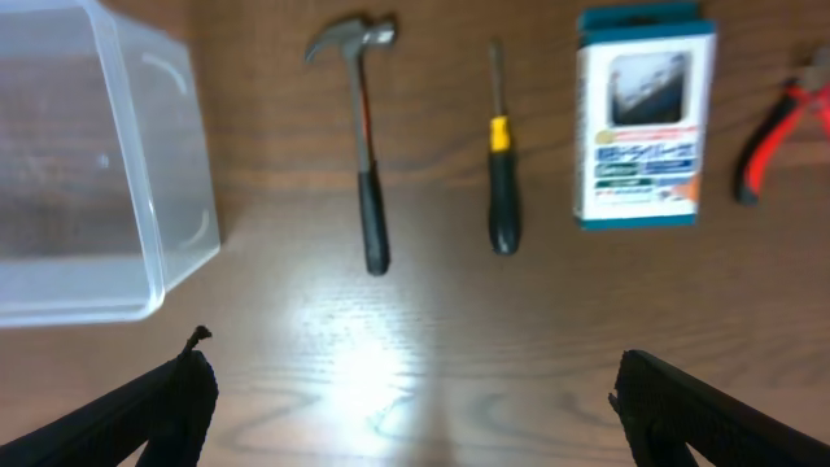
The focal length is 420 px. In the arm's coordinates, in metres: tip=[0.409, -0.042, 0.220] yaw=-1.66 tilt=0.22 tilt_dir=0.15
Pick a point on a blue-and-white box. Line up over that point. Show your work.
Blue-and-white box: at (646, 51)
Going straight down, the gripper lands at: (428, 212)
Error right in the picture ≈ 0.138 m
Error up in the picture ≈ 0.111 m
Picture right, in the arm's axes = (cos(yaw), sin(yaw)) = (cos(-1.66), sin(-1.66)) = (-0.089, -0.996)
Picture up, in the arm's axes = (-sin(yaw), cos(yaw)) = (0.996, -0.089)
Move = error right * picture right + error up * picture up = 0.138 * (-0.089, -0.996) + 0.111 * (0.996, -0.089) = (0.098, -0.147) m
Goal = tip + move = (0.409, -0.042) + (0.098, -0.147) = (0.507, -0.189) m
Distance to move = sqrt(0.098^2 + (-0.147)^2) = 0.177 m
Lined up before the move (within 0.02 m)? 0.177 >= 0.02, so no
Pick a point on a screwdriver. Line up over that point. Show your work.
Screwdriver: at (506, 215)
Going straight down, the gripper lands at: (428, 212)
Error right in the picture ≈ 0.056 m
Error up in the picture ≈ 0.001 m
Picture right, in the arm's axes = (cos(yaw), sin(yaw)) = (cos(-1.66), sin(-1.66)) = (-0.089, -0.996)
Picture up, in the arm's axes = (-sin(yaw), cos(yaw)) = (0.996, -0.089)
Move = error right * picture right + error up * picture up = 0.056 * (-0.089, -0.996) + 0.001 * (0.996, -0.089) = (-0.004, -0.056) m
Goal = tip + move = (0.409, -0.042) + (-0.004, -0.056) = (0.405, -0.098) m
Distance to move = sqrt((-0.004)^2 + (-0.056)^2) = 0.056 m
Lined up before the move (within 0.02 m)? 0.056 >= 0.02, so no
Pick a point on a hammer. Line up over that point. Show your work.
Hammer: at (350, 34)
Going straight down, the gripper lands at: (428, 212)
Error right in the picture ≈ -0.054 m
Error up in the picture ≈ 0.125 m
Picture right, in the arm's axes = (cos(yaw), sin(yaw)) = (cos(-1.66), sin(-1.66)) = (-0.089, -0.996)
Picture up, in the arm's axes = (-sin(yaw), cos(yaw)) = (0.996, -0.089)
Move = error right * picture right + error up * picture up = -0.054 * (-0.089, -0.996) + 0.125 * (0.996, -0.089) = (0.129, 0.043) m
Goal = tip + move = (0.409, -0.042) + (0.129, 0.043) = (0.538, 0.001) m
Distance to move = sqrt(0.129^2 + 0.043^2) = 0.136 m
Lined up before the move (within 0.02 m)? 0.136 >= 0.02, so no
